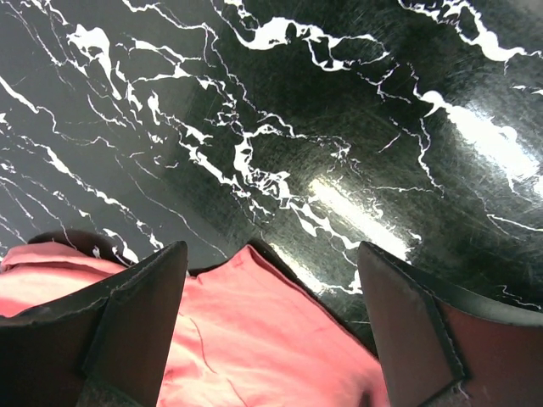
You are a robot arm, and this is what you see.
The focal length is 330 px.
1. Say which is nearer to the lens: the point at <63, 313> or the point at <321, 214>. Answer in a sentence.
The point at <63, 313> is closer.
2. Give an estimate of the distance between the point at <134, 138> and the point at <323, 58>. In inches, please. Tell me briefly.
Somewhere around 6.4 in.
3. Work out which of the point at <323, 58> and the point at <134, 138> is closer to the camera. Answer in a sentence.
That would be the point at <323, 58>.
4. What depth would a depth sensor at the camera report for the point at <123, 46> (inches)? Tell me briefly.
Approximately 9.1 in.
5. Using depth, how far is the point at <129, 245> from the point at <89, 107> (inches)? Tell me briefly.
Around 5.1 in.
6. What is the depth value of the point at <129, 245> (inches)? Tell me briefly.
12.6 in or so.
